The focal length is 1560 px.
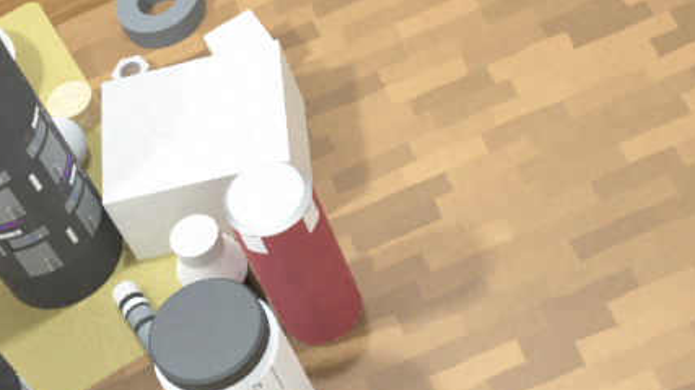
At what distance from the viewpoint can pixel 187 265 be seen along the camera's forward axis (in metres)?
0.931

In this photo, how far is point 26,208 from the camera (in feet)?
3.164

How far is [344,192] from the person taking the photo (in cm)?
104.9

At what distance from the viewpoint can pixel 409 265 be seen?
100.2cm

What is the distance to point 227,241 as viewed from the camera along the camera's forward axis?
94.3 cm
